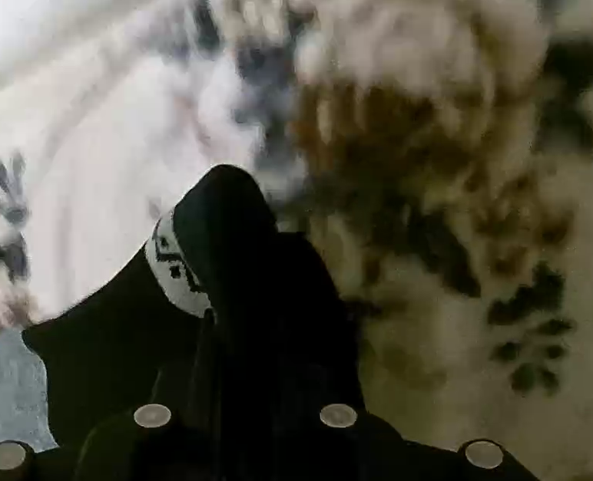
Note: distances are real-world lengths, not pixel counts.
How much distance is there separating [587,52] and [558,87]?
0.063ft

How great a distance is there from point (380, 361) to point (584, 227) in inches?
3.48

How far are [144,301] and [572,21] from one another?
0.193m

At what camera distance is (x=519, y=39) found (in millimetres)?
154

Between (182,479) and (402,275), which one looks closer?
(182,479)

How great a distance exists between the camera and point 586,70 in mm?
142

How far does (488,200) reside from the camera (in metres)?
0.159

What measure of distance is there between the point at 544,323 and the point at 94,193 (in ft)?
0.754

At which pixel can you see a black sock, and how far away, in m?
(217, 232), 0.124 m

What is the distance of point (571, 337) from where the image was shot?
0.468ft

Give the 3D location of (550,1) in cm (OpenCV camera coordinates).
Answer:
(10.1, -8.9, 14.7)

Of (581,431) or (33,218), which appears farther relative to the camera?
(33,218)

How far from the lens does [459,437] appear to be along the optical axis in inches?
6.15

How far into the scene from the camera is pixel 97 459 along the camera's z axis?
0.224 ft

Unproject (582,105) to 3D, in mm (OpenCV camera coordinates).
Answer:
(105, -46, 143)

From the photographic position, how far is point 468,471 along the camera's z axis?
0.237 feet

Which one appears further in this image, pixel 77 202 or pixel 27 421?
pixel 77 202

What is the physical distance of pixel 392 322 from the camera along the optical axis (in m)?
0.171
